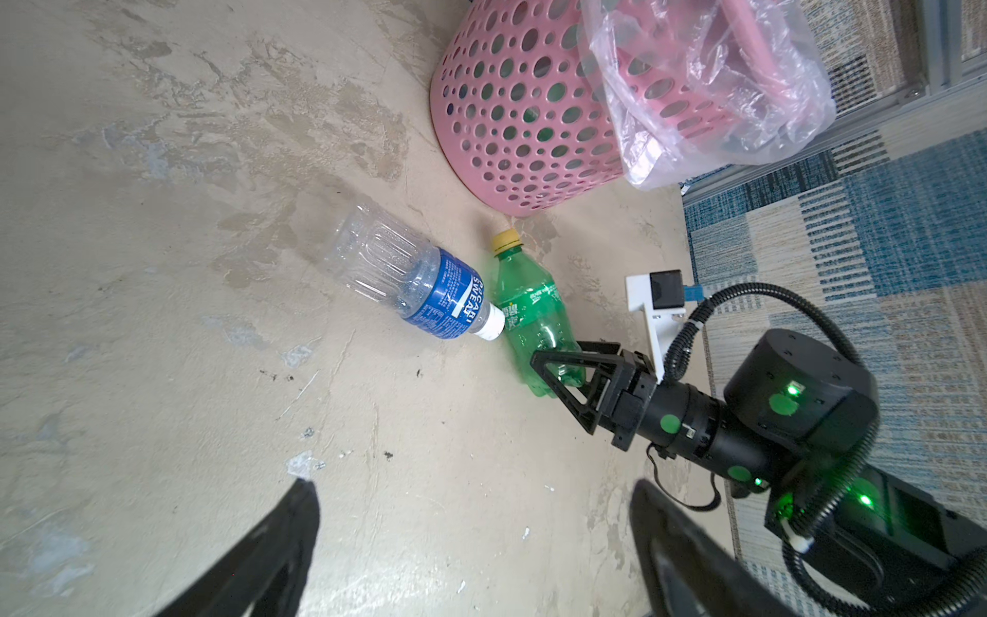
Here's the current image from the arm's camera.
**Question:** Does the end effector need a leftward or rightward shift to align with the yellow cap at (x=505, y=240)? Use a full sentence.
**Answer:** Horizontally, the yellow cap at (x=505, y=240) is offset from the gripper to the right.

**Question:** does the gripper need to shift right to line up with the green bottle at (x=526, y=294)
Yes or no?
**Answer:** yes

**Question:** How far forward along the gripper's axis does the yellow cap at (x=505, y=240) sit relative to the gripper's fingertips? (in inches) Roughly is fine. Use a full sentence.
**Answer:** To be level with the yellow cap at (x=505, y=240), the gripper must still advance 11 inches.

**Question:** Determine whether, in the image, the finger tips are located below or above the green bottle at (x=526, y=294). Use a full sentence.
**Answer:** In the image, the finger tips are below the green bottle at (x=526, y=294).

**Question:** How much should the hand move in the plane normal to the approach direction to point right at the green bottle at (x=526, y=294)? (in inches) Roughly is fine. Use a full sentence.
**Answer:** The sideways and vertical offset from the gripper's axis to the green bottle at (x=526, y=294) is 2 inches right and 2 inches down.

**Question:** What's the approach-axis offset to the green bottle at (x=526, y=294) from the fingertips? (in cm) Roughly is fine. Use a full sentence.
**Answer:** For the fingertips to be even with the green bottle at (x=526, y=294), the arm must advance 23 centimetres.

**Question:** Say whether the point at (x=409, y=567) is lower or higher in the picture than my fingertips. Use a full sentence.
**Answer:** In the picture, the point at (x=409, y=567) appears lower than the fingertips.

